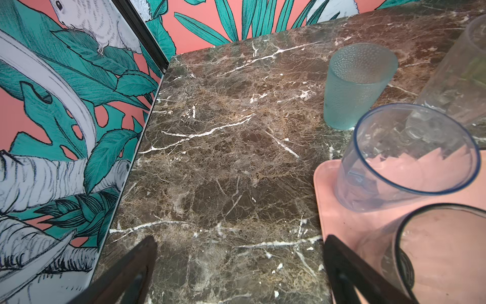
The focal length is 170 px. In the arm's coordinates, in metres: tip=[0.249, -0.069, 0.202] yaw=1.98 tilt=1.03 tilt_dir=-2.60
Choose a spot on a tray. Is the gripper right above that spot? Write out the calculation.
Tray: pixel (331, 189)
Spot straight below the gripper: (264, 253)
Offset right in the image: about 0.113 m
Offset up in the image: about 0.081 m
Image right, in the arm's axes = (cos(yaw), sin(yaw)) = (cos(1.98), sin(1.98)) = (-0.398, 0.917)
Image up, in the arm's axes = (-sin(yaw), cos(yaw)) = (-0.917, -0.398)
Move = offset right * image right + offset up * image up = 0.113 * (-0.398, 0.917) + 0.081 * (-0.917, -0.398) = (-0.119, 0.071) m
New position = tip + move = (0.249, -0.069) + (-0.119, 0.071) = (0.130, 0.002) m
Length of the move = sqrt((-0.119)^2 + 0.071^2) = 0.139 m
Lined up (within 0.02 m)? 0.139 >= 0.02, so no
